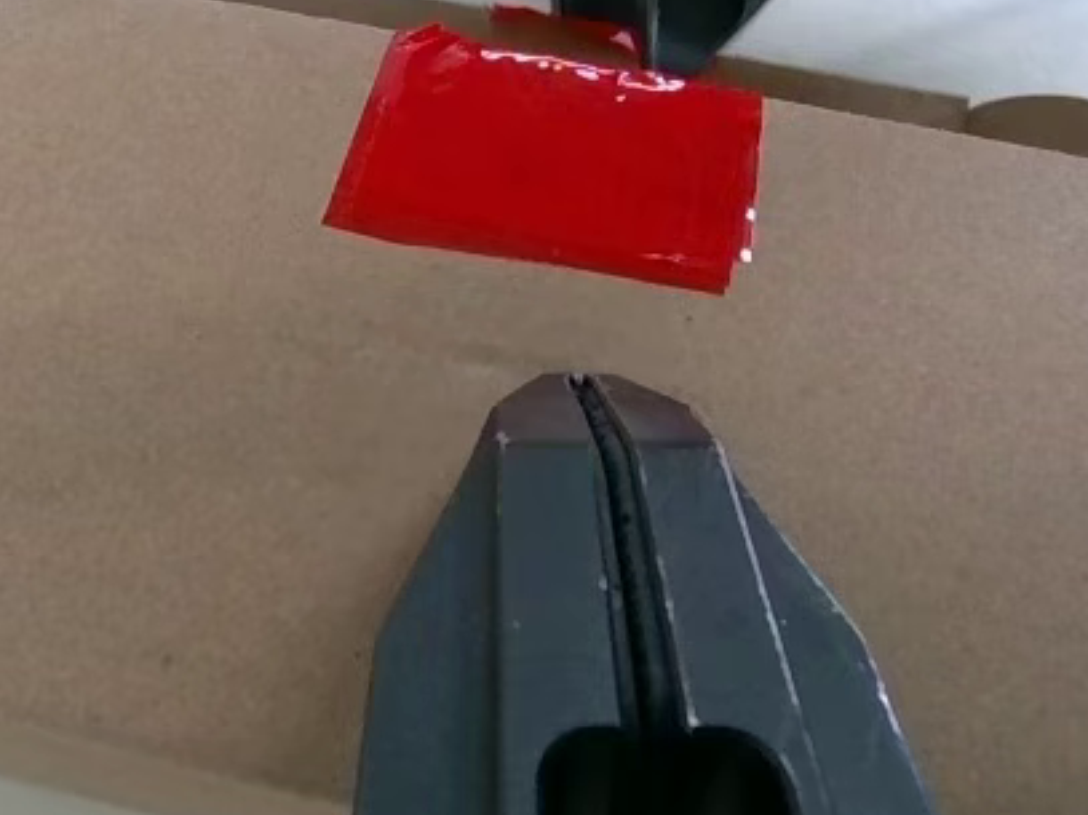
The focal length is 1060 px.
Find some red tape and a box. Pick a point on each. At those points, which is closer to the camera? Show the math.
Red tape: pixel (498, 153), depth ~ 11.9 cm
Box: pixel (60, 495), depth ~ 9.5 cm
Depths: 9.5 < 11.9
Closer: box
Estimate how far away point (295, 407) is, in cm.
10.1
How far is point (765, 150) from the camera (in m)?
0.12
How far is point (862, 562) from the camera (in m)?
0.09
